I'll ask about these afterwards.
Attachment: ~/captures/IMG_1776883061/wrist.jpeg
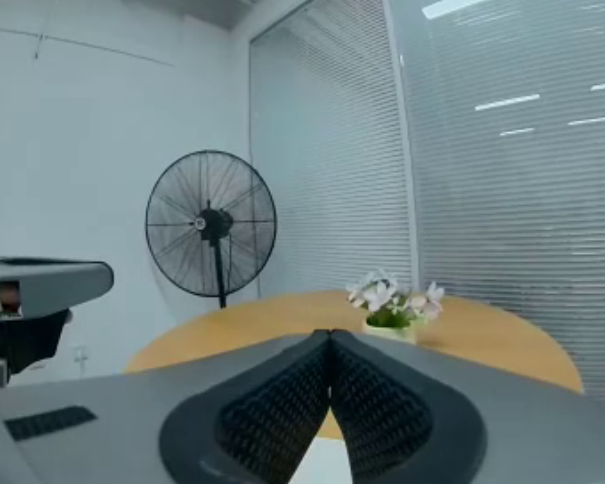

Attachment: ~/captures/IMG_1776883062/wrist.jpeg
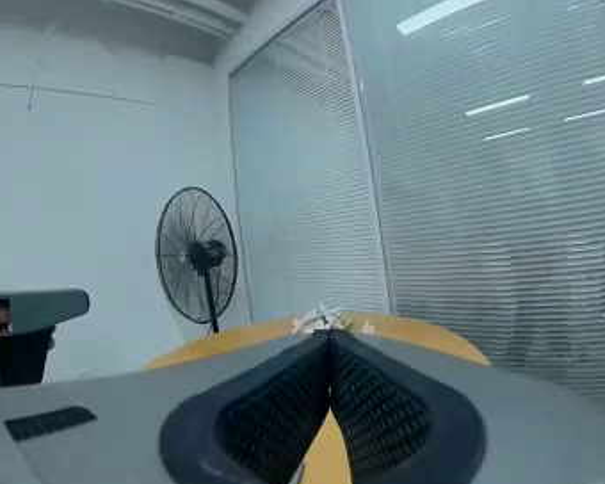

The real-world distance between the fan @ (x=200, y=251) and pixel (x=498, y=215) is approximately 147.0 centimetres.
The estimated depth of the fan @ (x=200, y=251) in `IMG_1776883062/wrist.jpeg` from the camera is 152.9 centimetres.
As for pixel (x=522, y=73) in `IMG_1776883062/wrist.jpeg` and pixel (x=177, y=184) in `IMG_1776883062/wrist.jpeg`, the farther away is pixel (x=177, y=184) in `IMG_1776883062/wrist.jpeg`.
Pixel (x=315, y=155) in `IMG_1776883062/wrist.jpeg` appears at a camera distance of 130.9 centimetres.
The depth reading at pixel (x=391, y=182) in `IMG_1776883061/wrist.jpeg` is 107.6 centimetres.
